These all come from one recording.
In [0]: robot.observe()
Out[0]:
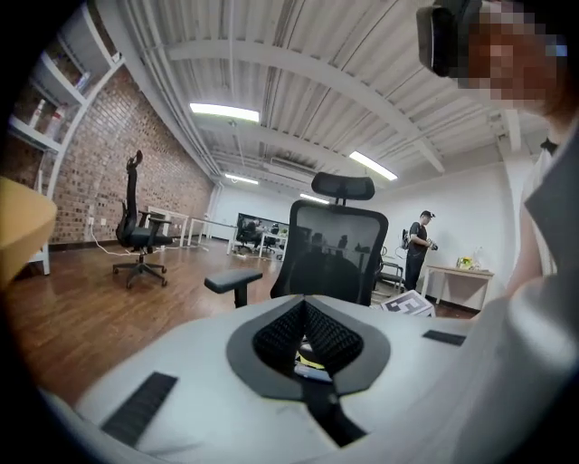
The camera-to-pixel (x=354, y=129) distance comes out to 2.03 metres.
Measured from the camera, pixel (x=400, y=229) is 2.90 metres away.
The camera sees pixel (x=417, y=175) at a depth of 2.43 metres.
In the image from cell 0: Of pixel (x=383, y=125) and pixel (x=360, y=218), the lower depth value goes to pixel (x=360, y=218).
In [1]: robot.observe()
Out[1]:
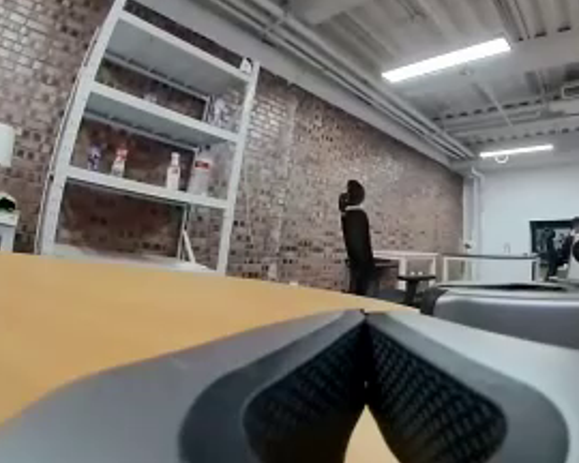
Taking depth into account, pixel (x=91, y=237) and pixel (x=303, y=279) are 1.77 metres apart.
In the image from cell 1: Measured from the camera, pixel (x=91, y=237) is 1.91 metres away.
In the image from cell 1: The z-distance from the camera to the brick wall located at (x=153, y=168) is 2.21 metres.
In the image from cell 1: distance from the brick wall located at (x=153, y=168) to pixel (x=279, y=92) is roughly 1.31 metres
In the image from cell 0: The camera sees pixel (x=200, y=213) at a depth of 4.04 metres.
